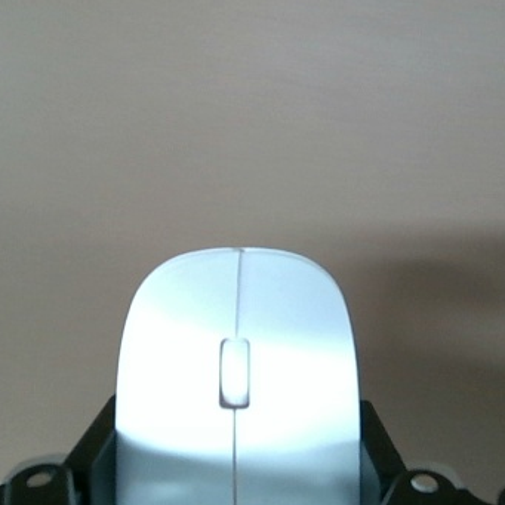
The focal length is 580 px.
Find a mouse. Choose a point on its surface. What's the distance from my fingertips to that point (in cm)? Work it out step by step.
Where the fingertips would meet: at (241, 424), depth ≈ 16.4 cm
Mouse: at (237, 422), depth ≈ 12.7 cm
Ahead = object depth − fingertip depth = 12.7 − 16.4 = -3.7 cm
Right of the fingertips ≈ 0.2 cm
Down from the fingertips ≈ -1.5 cm
Distance = √(ahead² + right² + down²) = √((-3.7)² + 0.2² + (-1.5)²) = 4.0 cm
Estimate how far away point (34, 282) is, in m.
0.31
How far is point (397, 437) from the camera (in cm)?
26.8
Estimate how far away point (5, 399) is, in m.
0.33
